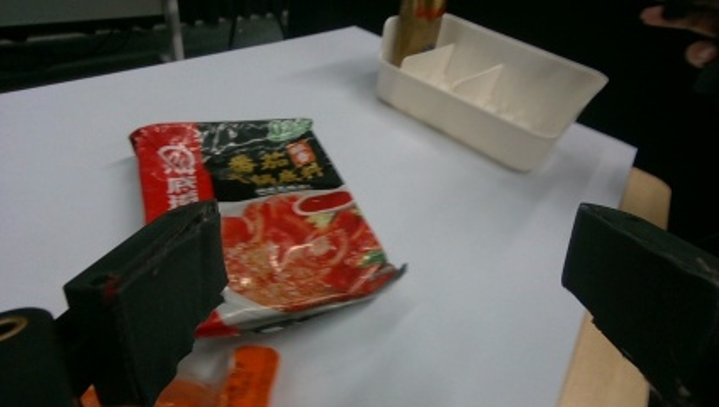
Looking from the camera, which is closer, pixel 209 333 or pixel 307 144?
pixel 209 333

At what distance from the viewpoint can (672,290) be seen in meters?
0.064

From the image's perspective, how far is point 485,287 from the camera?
0.271 meters

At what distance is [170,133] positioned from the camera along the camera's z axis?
0.289m

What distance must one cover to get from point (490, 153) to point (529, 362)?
9.21 inches

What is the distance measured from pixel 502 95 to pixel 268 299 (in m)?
0.422

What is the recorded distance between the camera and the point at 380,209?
1.028 ft

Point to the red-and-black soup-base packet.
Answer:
[263,221]

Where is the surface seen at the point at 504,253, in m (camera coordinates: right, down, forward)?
(0.119, 0.041, 0.302)

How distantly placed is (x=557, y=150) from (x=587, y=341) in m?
0.264

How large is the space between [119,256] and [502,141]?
382mm

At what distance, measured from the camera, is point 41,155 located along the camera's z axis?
0.942 feet

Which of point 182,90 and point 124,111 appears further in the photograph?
point 182,90

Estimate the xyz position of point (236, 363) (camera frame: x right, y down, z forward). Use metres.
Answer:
(-0.059, 0.077, 0.177)

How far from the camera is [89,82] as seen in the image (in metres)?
0.379

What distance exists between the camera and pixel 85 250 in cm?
23.1

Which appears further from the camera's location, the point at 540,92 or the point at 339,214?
the point at 540,92

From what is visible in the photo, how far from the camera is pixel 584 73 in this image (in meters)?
0.419
